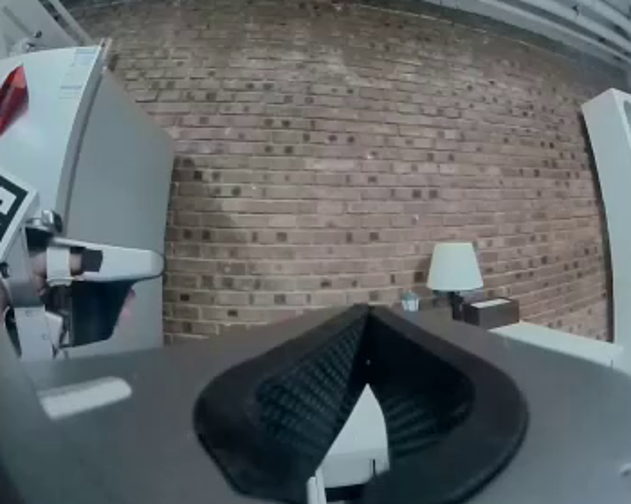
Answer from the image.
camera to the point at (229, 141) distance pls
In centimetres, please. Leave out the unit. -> 107.2
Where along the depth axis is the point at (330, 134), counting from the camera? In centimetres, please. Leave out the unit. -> 107.8
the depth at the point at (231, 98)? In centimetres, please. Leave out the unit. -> 106.7
